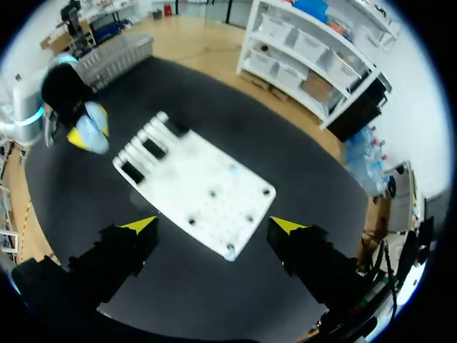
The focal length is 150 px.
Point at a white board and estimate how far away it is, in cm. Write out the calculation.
Position in the image: (198, 187)
Opposite edges: (168, 218), (217, 147)
Size in the image = sqrt((217 - 168)^2 + (218 - 147)^2) = 86 px
True size ≈ 15.9 cm
Distance = focal length * true size / size in the image = 150 * 15.9 / 86 = 27.7 cm
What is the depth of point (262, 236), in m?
0.252
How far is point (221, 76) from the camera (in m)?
1.435
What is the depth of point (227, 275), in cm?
22.2
